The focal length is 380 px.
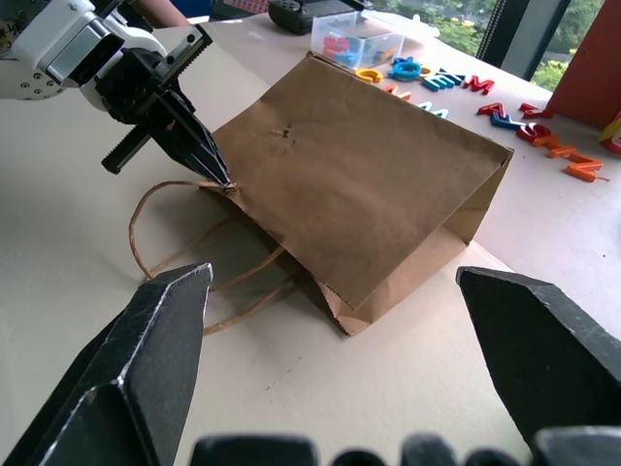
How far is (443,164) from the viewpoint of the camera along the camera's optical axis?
26.0 centimetres

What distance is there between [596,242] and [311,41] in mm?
469

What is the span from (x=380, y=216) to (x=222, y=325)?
124 mm

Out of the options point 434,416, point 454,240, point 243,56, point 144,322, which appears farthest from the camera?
point 243,56

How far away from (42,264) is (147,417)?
0.265m

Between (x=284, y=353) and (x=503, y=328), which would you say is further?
(x=284, y=353)

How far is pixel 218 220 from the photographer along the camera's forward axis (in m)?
0.316

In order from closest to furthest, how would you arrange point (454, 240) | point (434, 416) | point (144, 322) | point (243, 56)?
point (144, 322) < point (434, 416) < point (454, 240) < point (243, 56)

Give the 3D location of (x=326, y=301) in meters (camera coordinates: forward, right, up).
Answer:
(0.265, 0.014, -0.048)

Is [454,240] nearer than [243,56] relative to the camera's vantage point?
Yes

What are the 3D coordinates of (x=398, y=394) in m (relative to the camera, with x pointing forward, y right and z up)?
(0.223, 0.054, -0.095)

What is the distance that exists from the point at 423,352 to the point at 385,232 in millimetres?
81

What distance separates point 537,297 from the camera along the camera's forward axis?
0.072 metres

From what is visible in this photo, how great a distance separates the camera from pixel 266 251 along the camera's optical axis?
29.8cm

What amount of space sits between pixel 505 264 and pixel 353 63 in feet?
1.255

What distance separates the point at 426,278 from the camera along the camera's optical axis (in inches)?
11.40

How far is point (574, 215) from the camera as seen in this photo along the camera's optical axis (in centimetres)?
36.6

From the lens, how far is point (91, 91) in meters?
0.235

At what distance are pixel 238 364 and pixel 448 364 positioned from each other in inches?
5.17

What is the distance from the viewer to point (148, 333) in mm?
65

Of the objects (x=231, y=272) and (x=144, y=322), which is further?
(x=231, y=272)

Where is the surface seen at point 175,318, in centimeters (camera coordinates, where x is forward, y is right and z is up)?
(7.6, -2.6, -1.7)

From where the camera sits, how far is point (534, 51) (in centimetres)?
89.8
